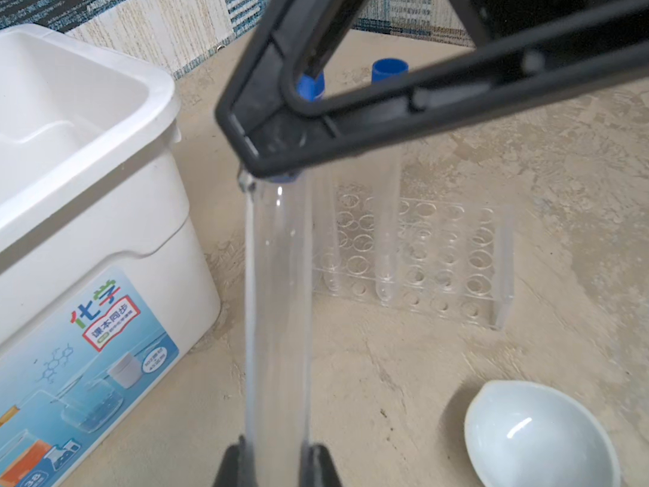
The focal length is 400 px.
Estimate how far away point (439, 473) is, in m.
0.218
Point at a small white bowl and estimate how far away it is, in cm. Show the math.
Position in the image: (540, 450)
Edges: (482, 482), (592, 416)
Size in pixels = √((592 − 482)² + (482 − 416)²) = 128 px
True size ≈ 6.5 cm
Depth = focal length × true size / size in pixels = 400 × 6.5 / 128 = 20.3 cm
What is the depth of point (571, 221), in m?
0.304
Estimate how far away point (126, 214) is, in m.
0.196
